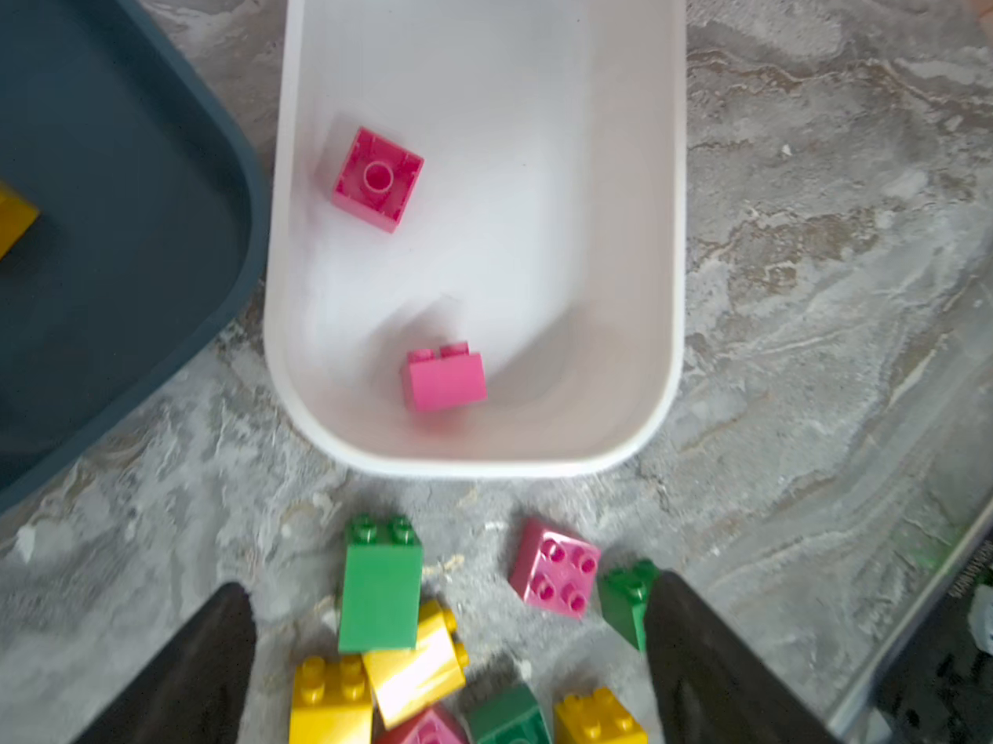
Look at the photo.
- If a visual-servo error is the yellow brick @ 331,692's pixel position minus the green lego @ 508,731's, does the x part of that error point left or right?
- left
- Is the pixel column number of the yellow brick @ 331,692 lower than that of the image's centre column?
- yes
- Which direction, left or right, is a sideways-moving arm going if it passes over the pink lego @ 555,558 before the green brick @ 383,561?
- left
